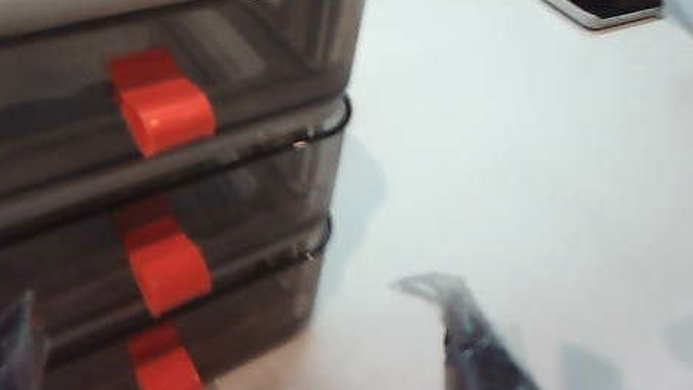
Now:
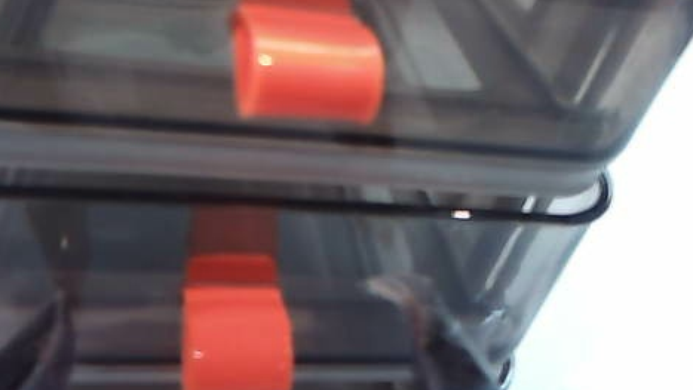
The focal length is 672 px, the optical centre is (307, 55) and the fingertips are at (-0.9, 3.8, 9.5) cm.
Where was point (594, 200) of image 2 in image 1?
[343, 114]
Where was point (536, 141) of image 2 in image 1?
[303, 96]
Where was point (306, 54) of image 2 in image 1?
[170, 110]
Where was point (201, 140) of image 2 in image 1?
[119, 166]
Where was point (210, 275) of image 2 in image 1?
[140, 240]
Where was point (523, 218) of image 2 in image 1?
[311, 138]
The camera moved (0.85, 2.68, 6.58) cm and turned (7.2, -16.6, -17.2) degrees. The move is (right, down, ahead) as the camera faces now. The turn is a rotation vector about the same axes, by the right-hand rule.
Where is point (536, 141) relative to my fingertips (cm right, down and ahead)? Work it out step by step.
In image 1: (303, 96)
Lens distortion: small
Without the rotation = (303, 96) rotated by (-7.2, 16.6, 17.2) degrees = (476, 211)
Shift in y = 211 - 141 = 70 px
Pixels from centre = 211 - 55 = 156 px
Depth = (focal length * move down - pixels from centre * move ahead) / shift = (672 * 2.68 - 156 * 6.58) / 70 = (1800.96 - 1026.48) / 70 = 774.48 / 70 = 11.1 cm
Right of the camera = (x - centre x) * depth / focal length = (536 - 307) * 11.1 / 672 = 3.8 cm
Down from the camera = (y - centre y) * depth / focal length = (141 - 55) * 11.1 / 672 = 1.4 cm
From the fingertips = (right, down, depth) - fingertips = (3.8, 1.4, 11.1) - (-0.9, 3.8, 9.5) = (4.7, -2.4, 1.6) cm
Between the fingers? no
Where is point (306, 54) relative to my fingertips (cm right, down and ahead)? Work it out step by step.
In image 1: (170, 110)
Lens distortion: small
Without the rotation = (170, 110) rotated by (-7.2, 16.6, 17.2) degrees = (341, 180)
Shift in y = 180 - 54 = 126 px
Pixels from centre = 180 - 55 = 125 px
Depth = (focal length * move down - pixels from centre * move ahead) / shift = (672 * 2.68 - 125 * 6.58) / 126 = (1800.96 - 822.5) / 126 = 978.46 / 126 = 7.8 cm
Right of the camera = (x - centre x) * depth / focal length = (306 - 307) * 7.8 / 672 = 0.0 cm
Down from the camera = (y - centre y) * depth / focal length = (54 - 55) * 7.8 / 672 = 0.0 cm
From the fingertips = (right, down, depth) - fingertips = (0.0, 0.0, 7.8) - (-0.9, 3.8, 9.5) = (0.9, -3.8, -1.7) cm
Between the fingers? no
